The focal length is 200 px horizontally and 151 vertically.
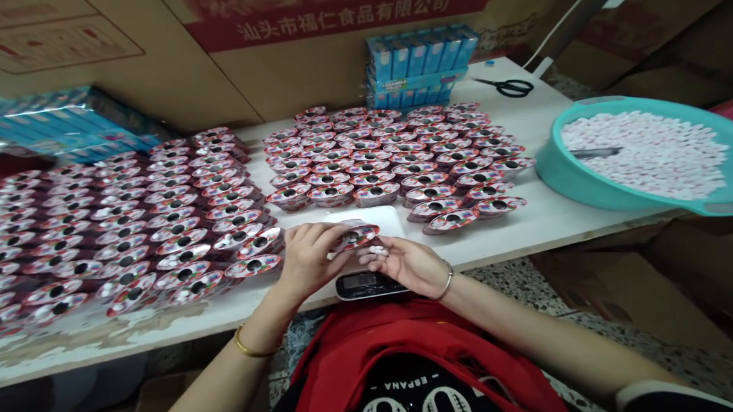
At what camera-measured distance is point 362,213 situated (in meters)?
0.389

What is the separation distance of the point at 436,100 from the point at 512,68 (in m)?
0.339

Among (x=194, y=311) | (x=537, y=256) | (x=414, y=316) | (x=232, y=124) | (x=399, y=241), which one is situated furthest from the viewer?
(x=537, y=256)

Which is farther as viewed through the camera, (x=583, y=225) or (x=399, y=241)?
(x=583, y=225)

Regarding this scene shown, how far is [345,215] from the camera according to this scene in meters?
0.399

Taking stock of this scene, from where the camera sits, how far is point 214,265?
0.343 m

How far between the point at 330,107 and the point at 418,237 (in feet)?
1.681

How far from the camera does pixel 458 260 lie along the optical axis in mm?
368

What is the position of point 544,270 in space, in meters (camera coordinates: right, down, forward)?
(0.817, 0.392, 0.945)

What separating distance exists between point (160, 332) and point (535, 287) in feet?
4.257

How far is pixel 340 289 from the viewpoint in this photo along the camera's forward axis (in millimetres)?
340

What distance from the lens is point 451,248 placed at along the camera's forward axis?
1.248 ft

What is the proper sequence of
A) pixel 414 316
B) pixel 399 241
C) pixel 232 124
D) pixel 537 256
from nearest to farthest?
pixel 399 241
pixel 414 316
pixel 232 124
pixel 537 256

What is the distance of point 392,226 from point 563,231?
32.8 cm

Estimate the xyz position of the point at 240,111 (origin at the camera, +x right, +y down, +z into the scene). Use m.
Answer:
(-0.330, -0.326, 0.509)

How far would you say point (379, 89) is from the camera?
0.443 metres

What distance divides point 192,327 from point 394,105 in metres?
0.741

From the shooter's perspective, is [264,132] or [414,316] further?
[264,132]

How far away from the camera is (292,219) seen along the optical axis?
1.395 ft

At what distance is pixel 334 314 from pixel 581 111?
2.358 ft

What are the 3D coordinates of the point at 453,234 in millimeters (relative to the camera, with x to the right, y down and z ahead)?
(168, 72, 395)

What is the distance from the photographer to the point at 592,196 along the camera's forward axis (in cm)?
37.7

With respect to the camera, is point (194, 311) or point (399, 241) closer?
point (399, 241)
